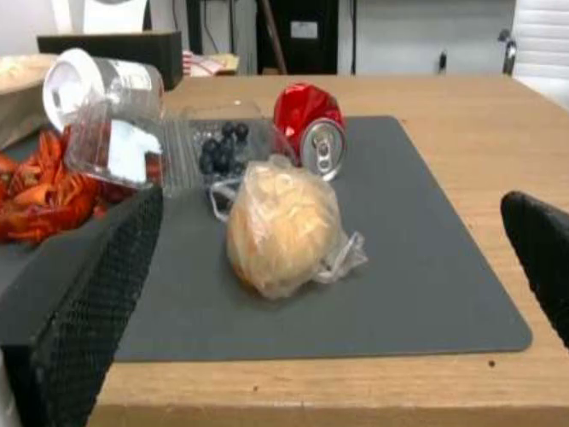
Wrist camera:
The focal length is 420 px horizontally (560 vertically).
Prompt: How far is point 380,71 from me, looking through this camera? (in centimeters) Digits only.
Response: 288.6

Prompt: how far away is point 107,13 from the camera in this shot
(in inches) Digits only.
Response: 30.1

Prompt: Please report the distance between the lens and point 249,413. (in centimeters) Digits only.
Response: 22.8

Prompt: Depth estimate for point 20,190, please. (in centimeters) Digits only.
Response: 38.5

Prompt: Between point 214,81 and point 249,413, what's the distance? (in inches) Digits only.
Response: 25.3

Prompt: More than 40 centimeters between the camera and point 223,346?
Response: Nope

